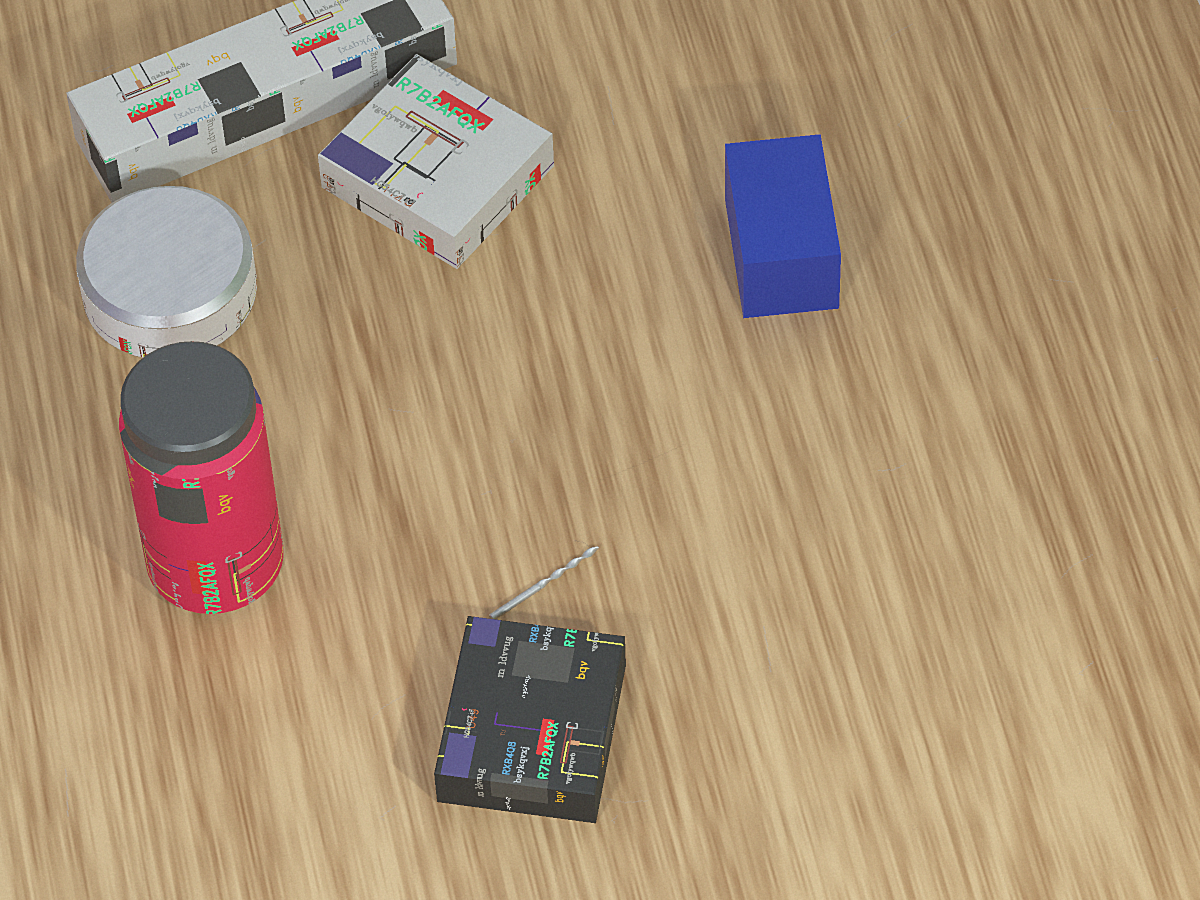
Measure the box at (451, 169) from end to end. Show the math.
Real span: about 9.1 cm
Opposite edges: (358, 113), (514, 207)
Span in pixels = sqrt((514 - 358)^2 + (207 - 113)^2) = 182 px
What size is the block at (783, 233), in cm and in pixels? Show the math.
Real span: about 8.5 cm
Opposite edges: (769, 139), (796, 312)
Span in pixels = sqrt((796 - 769)^2 + (312 - 139)^2) = 175 px
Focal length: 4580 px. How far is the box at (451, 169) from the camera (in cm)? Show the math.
Distance = focal length * real span / span in pixels = 4580 * 9.1 / 182 = 229.0 cm
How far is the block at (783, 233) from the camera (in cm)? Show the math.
Distance = focal length * real span / span in pixels = 4580 * 8.5 / 175 = 222.5 cm
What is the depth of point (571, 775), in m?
2.045
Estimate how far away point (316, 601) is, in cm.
213.1
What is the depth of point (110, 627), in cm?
212.6
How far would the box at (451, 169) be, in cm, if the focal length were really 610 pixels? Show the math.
Distance = focal length * real span / span in pixels = 610 * 9.1 / 182 = 30.5 cm
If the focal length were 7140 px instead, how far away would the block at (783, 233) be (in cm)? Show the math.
Distance = focal length * real span / span in pixels = 7140 * 8.5 / 175 = 346.8 cm
